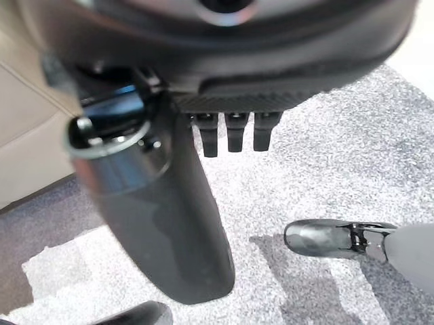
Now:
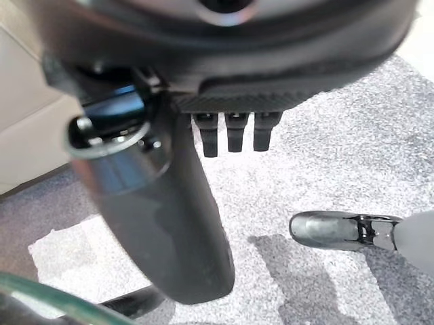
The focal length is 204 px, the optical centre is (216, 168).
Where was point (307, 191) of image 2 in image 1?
[300, 199]
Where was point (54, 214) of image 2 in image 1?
[47, 231]
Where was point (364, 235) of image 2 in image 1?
[357, 243]
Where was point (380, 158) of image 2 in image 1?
[370, 165]
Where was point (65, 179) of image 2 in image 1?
[57, 194]
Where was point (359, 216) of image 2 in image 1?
[352, 224]
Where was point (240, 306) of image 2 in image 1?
[238, 318]
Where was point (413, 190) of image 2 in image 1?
[404, 196]
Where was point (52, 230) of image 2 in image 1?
[46, 247]
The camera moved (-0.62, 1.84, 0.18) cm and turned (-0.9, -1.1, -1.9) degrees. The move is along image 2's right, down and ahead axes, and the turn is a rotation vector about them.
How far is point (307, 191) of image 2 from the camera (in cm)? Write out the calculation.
Same point in image 1: (300, 199)
Lens distortion: small
Corrected for the turn = (300, 199) rotated by (0.9, 1.1, 1.9) degrees = (303, 199)
Parallax in y = 199 − 191 = 8 px, too small to triangulate
Depth by eye ≈ 43.5 cm
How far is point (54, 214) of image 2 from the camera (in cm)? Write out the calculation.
Same point in image 1: (47, 231)
Lens distortion: small
Corrected for the turn = (47, 231) rotated by (0.9, 1.1, 1.9) degrees = (52, 221)
Parallax in y = 221 − 214 = 7 px, too small to triangulate
Depth by eye ≈ 54.8 cm
